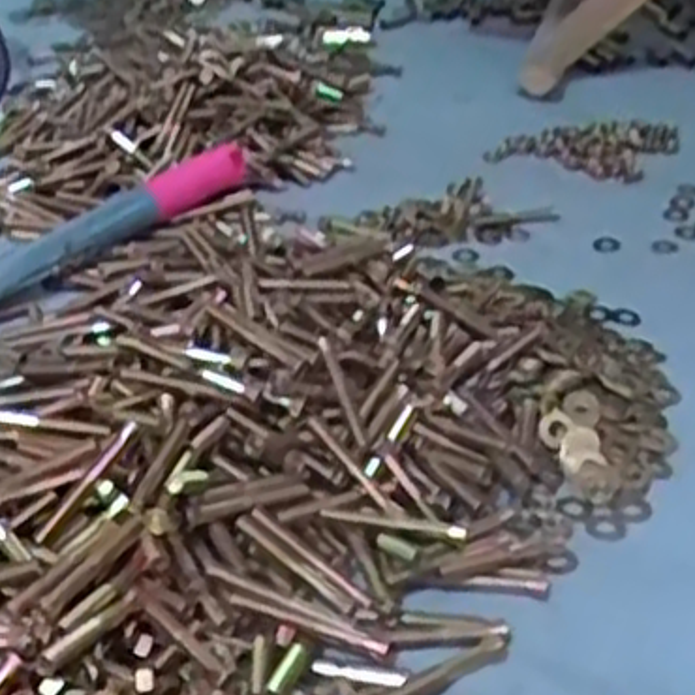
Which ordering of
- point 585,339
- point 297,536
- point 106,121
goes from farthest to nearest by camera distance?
point 106,121
point 585,339
point 297,536

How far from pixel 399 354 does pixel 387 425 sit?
0.04 metres

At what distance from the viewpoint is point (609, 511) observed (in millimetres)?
490

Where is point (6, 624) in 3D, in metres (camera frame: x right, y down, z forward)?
(-0.111, 0.090, 0.376)

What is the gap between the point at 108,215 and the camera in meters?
0.69

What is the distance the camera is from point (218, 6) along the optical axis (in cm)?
107.4

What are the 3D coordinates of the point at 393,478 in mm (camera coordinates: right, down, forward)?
(18, 53, 473)

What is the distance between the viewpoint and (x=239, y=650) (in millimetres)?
404

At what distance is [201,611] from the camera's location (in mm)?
415

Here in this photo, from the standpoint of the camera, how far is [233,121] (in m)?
0.77

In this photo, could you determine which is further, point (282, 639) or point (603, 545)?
point (603, 545)

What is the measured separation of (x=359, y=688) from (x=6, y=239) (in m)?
0.41

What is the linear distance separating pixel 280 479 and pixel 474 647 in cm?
10.4

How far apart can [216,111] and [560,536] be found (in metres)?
0.41

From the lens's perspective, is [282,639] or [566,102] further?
[566,102]

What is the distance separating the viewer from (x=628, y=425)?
534 mm

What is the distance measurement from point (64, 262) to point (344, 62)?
37.0 cm

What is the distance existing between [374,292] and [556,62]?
0.41m

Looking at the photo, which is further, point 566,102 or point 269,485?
point 566,102

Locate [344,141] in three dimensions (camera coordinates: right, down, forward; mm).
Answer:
(-2, -145, 821)

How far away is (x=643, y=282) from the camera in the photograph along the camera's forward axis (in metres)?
0.65

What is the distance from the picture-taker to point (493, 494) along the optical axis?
1.600 feet

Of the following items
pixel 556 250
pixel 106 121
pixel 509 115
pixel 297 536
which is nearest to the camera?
pixel 297 536
